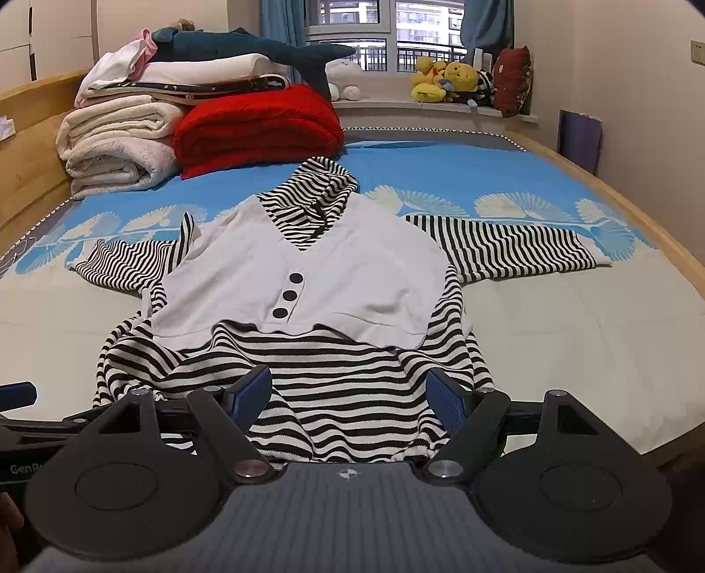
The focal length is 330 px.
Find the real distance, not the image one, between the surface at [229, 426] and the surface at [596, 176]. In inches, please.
My estimate is 67.4 in.

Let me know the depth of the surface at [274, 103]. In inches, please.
Roughly 35.0 in.

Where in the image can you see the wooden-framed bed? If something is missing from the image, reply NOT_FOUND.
[603, 189]

